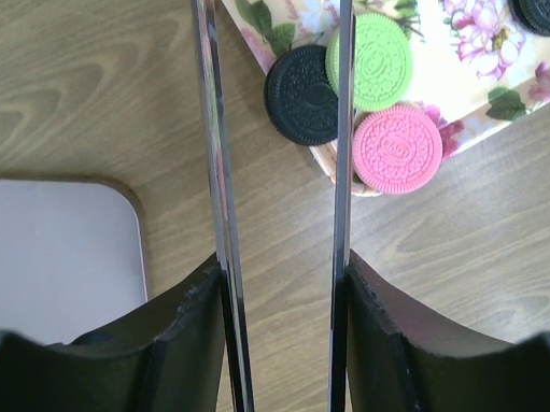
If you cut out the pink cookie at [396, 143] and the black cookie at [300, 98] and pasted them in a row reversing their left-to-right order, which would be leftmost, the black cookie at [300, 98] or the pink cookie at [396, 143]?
the pink cookie

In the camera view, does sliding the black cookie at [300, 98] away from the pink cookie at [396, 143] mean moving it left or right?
left

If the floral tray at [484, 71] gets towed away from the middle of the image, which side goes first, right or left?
right

